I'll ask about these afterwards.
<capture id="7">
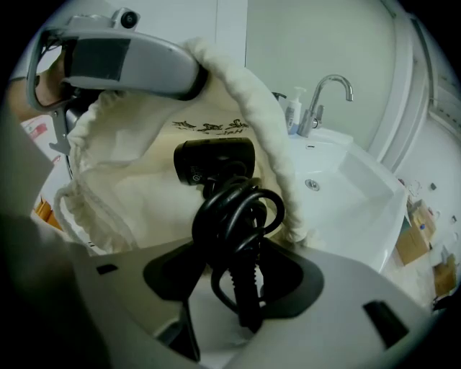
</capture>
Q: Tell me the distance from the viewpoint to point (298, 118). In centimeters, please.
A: 31.4
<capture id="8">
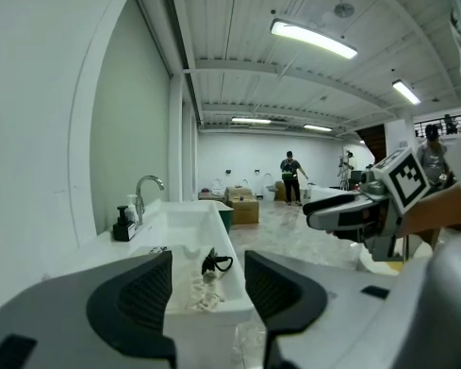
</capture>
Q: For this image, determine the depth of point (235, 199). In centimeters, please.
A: 300.5
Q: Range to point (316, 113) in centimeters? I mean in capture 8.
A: 409.5
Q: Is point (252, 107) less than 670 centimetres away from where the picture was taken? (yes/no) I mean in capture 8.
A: Yes.
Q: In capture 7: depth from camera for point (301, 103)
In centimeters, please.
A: 30.5
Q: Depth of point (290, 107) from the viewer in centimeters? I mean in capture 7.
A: 30.0
